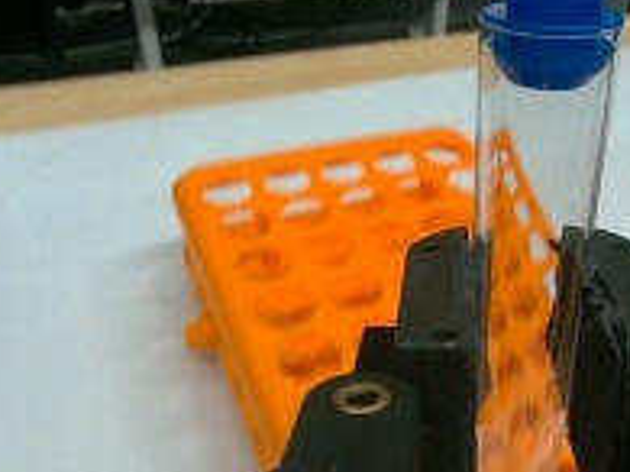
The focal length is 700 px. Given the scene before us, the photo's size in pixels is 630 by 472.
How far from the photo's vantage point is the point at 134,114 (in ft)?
1.471

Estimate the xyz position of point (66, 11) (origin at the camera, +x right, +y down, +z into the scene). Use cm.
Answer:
(-66.3, -61.3, 211.4)

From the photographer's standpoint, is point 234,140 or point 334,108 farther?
point 334,108

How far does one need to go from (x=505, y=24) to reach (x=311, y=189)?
0.696ft

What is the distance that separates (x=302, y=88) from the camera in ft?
1.591

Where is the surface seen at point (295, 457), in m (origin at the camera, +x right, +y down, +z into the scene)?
(-0.002, 0.020, 0.063)

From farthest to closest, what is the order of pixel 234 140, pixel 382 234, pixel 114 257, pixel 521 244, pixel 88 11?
pixel 88 11, pixel 234 140, pixel 114 257, pixel 382 234, pixel 521 244

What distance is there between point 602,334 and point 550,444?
0.74 inches

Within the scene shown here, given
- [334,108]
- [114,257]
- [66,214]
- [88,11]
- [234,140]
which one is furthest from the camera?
[88,11]

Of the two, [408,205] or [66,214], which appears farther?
[66,214]

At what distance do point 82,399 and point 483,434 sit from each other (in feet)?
0.661

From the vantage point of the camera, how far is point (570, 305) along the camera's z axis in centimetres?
7.2

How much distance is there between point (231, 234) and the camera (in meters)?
0.252

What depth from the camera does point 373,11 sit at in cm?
222.6

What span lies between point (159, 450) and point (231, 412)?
25mm

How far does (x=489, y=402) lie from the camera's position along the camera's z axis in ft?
0.263

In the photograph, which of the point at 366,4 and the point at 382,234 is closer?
the point at 382,234

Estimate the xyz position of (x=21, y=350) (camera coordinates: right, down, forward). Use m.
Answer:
(-0.104, 0.042, 0.276)

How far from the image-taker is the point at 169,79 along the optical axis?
492 millimetres

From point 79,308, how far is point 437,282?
23.1 centimetres

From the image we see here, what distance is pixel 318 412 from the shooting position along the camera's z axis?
0.070 metres

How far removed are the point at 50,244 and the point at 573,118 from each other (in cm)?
29.6

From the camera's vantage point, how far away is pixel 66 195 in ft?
1.161
